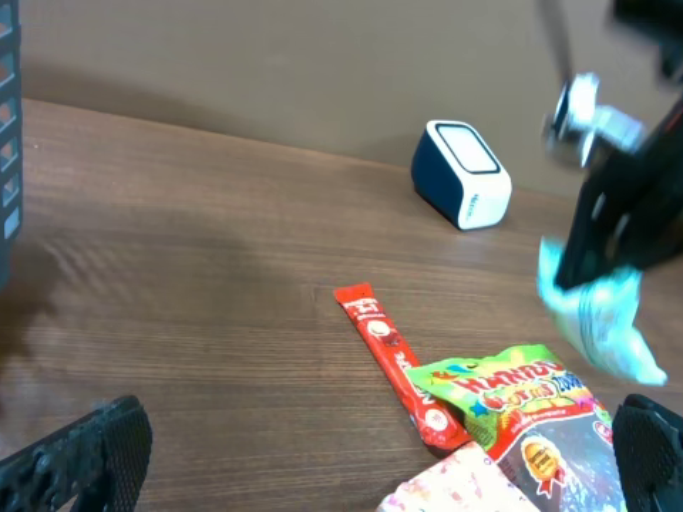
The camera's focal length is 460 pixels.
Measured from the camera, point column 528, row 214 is 24.7 inches away.
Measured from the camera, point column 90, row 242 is 14.6 inches away.
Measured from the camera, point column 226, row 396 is 11.2 inches away.
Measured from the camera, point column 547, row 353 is 13.9 inches away.
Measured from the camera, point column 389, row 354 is 13.1 inches away.
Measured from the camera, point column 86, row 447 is 3.1 inches away.
